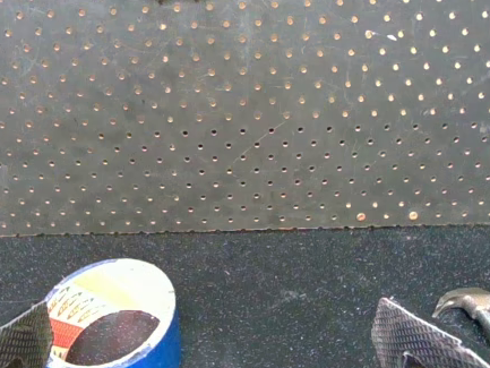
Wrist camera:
1. Leave the rightmost of the two items and take the other. Which one gets taken, the hammer @ 475,300 or the tape roll @ 110,305?
A. the hammer
B. the tape roll
B
2. If the centre marker had to be moved to sit on the tape roll @ 110,305, should the marker go right or left?
A. left
B. right
A
